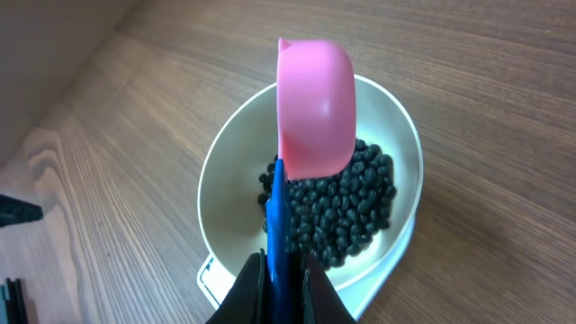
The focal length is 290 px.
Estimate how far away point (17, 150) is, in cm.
71.2
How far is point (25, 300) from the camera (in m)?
0.46
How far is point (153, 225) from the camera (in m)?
0.39
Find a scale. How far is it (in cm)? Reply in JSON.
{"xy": [214, 279], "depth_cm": 29.6}
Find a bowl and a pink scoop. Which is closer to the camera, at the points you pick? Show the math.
Bowl: pixel (243, 151), depth ≈ 26.8 cm
Pink scoop: pixel (315, 88), depth ≈ 12.0 cm
Compare the depths: 12.0 < 26.8
Answer: pink scoop
